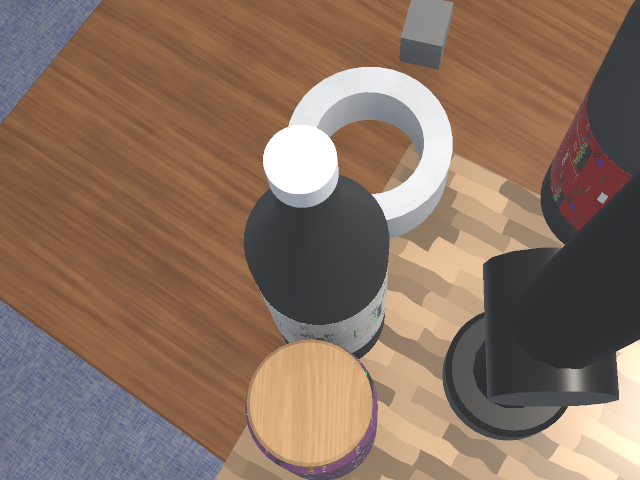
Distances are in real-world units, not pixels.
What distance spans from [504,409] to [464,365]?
0.124ft

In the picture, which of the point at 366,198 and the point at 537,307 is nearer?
the point at 537,307

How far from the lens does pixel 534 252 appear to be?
46.5 centimetres

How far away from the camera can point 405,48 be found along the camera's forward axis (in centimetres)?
70.0

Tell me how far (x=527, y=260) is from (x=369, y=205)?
8.3 centimetres

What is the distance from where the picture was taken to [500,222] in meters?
0.680

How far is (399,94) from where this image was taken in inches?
26.01

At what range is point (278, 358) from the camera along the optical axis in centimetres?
52.7

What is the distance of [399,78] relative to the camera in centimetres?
66.4

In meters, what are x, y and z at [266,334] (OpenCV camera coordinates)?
(-0.038, 0.067, 0.668)

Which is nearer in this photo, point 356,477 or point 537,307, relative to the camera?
point 537,307

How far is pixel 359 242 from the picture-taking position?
1.500 feet

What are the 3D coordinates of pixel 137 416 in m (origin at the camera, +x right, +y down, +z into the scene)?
(-0.249, 0.241, 1.287)

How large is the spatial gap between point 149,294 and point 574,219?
11.88 inches

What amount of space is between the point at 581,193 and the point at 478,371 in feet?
0.422

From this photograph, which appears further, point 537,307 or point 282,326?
point 282,326

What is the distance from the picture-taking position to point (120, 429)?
4.211 feet
